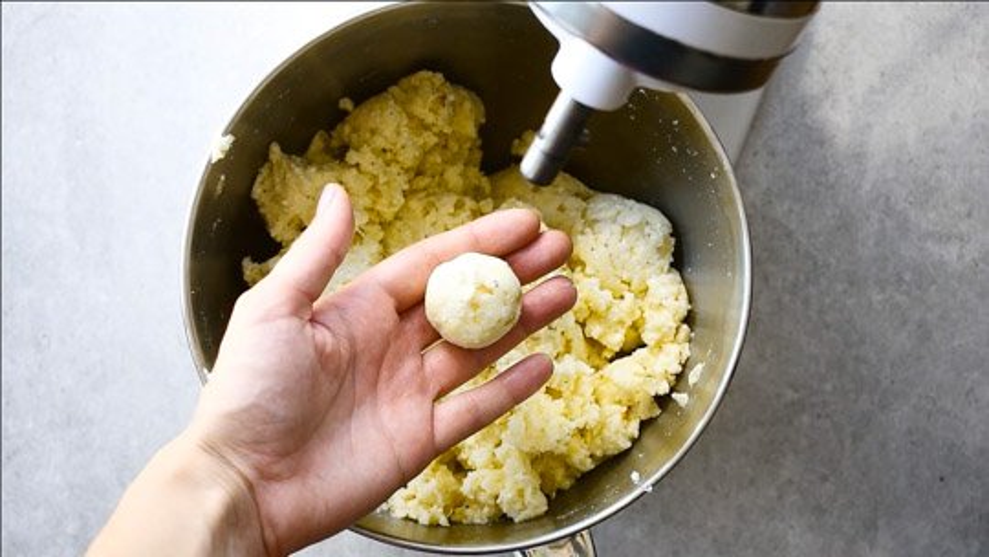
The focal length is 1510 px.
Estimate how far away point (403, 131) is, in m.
0.592
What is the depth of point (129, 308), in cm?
64.8
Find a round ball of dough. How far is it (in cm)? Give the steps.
Position in the image: (473, 299)
Endpoints: (427, 314), (521, 286)
Span in pixels = √((521 − 427)² + (314 − 286)²) = 98 px
Real span ≈ 3.5 cm
Depth = focal length × real span ÷ span in pixels = 1510 × 3.5 ÷ 98 = 53.9 cm
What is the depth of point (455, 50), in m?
0.591
